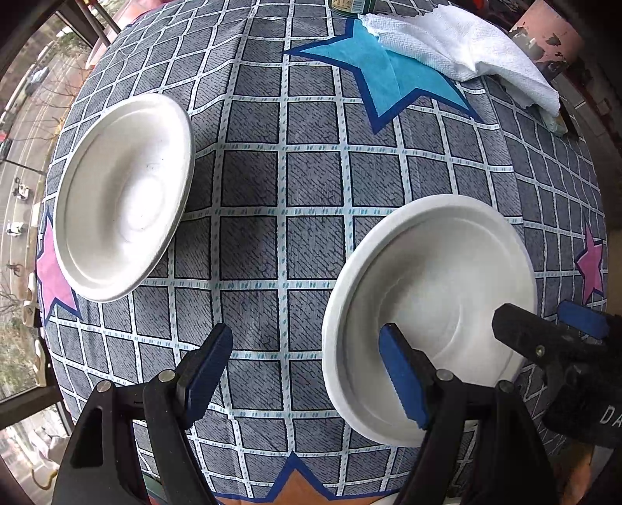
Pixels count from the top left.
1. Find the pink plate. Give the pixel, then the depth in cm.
no pink plate in this image
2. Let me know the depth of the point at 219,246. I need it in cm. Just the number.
16.5
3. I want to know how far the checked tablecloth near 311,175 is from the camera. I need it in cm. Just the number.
16.6
